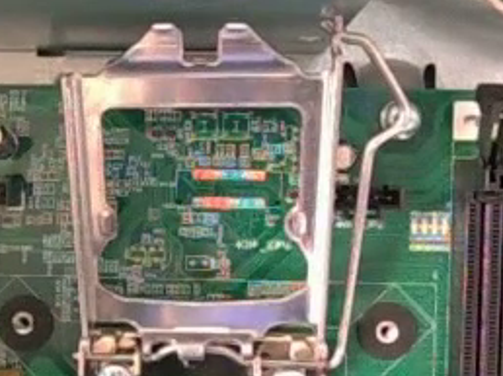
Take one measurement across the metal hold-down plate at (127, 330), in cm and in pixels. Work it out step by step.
Physical size ≈ 4.7 cm
Edges: (73, 199), (332, 199)
Size in pixels = 332 - 73 = 259 px
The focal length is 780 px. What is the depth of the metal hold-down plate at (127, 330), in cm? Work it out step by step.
Distance from the camera = focal length * physical size / size in pixels = 780 * 4.7 / 259 = 14.2 cm
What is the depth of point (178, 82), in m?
0.134
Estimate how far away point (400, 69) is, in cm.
16.2
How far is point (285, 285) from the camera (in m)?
0.159
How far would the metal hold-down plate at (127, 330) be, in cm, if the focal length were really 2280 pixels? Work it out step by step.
Distance from the camera = focal length * physical size / size in pixels = 2280 * 4.7 / 259 = 41.4 cm
